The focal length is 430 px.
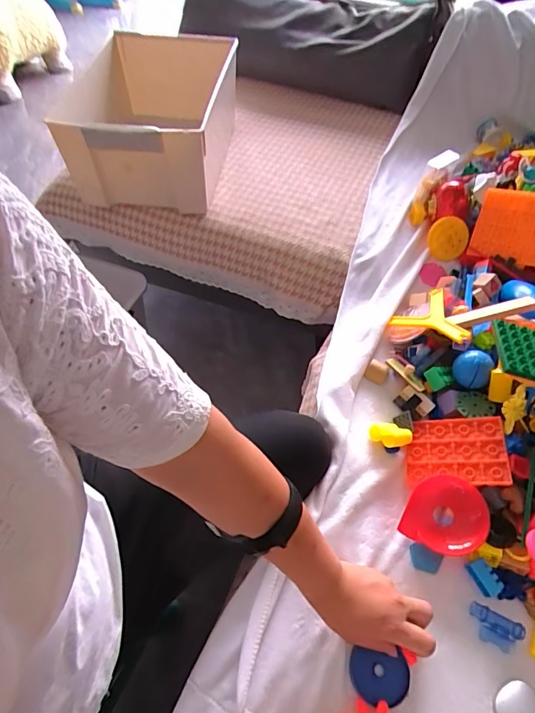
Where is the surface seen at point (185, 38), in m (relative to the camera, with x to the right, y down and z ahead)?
(-0.187, -0.725, 0.971)

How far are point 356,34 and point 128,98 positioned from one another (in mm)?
580

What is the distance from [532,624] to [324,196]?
784 millimetres

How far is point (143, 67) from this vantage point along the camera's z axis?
3.295 feet

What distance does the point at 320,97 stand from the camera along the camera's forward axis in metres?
1.17

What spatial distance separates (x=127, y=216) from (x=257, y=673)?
0.81 meters

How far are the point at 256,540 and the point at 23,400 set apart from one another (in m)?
0.25

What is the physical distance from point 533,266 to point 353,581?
0.63 metres

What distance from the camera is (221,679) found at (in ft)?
1.53

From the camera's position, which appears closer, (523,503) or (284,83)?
(523,503)

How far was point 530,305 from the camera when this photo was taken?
63.8 centimetres

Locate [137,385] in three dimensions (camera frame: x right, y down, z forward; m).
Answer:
(-0.083, 0.019, 0.272)

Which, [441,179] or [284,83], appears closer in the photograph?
[441,179]

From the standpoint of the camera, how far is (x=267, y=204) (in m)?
0.89

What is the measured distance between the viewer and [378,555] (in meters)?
0.53

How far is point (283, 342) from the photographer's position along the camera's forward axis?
1.21m

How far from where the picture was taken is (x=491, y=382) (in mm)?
599

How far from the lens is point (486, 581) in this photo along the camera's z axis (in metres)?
0.51

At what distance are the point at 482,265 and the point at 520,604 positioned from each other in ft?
1.79

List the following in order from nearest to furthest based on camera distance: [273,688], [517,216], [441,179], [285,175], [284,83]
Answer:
1. [273,688]
2. [517,216]
3. [441,179]
4. [285,175]
5. [284,83]

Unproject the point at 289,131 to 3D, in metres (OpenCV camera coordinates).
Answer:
(0.055, -0.562, 1.064)

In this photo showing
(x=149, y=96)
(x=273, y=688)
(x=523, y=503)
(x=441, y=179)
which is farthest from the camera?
(x=149, y=96)

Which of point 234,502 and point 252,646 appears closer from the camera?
point 234,502
